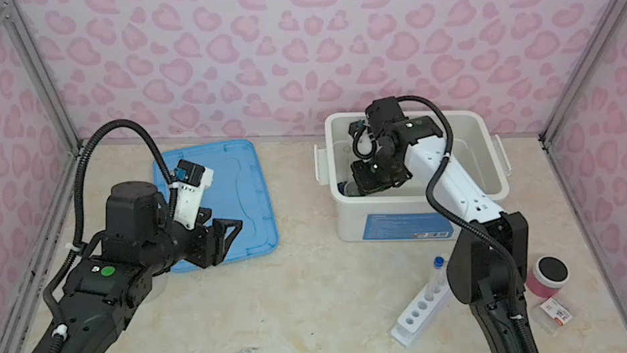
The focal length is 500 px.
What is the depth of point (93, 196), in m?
1.131
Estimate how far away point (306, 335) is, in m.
0.913
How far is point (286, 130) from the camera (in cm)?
124.7
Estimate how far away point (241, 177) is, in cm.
114.9
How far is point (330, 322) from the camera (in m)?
0.938
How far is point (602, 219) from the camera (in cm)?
108.6
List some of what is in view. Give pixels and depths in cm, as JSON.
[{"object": "white test tube rack", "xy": [409, 324], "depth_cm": 87.7}]
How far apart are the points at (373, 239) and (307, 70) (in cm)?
40.2
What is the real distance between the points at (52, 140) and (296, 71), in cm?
60.6
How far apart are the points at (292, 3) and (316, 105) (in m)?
0.262
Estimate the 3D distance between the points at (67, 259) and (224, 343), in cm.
37.9
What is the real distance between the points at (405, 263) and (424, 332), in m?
0.148
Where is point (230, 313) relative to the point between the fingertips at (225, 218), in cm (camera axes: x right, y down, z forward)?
-0.8, 18.9, 14.0
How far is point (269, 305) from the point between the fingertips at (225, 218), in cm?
24.4
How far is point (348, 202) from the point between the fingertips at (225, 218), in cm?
24.6
